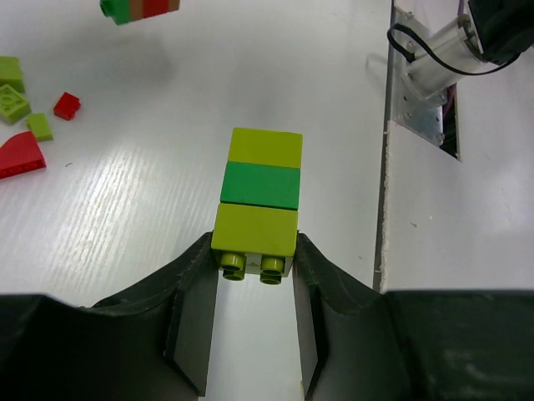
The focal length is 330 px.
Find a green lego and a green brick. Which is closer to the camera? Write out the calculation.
Green lego: at (37, 124), depth ≈ 20.8 cm
Green brick: at (249, 184), depth ≈ 13.4 cm
Compare the depths: 13.4 < 20.8
Answer: green brick
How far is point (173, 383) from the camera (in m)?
0.079
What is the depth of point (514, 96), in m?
0.582
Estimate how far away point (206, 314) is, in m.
0.116
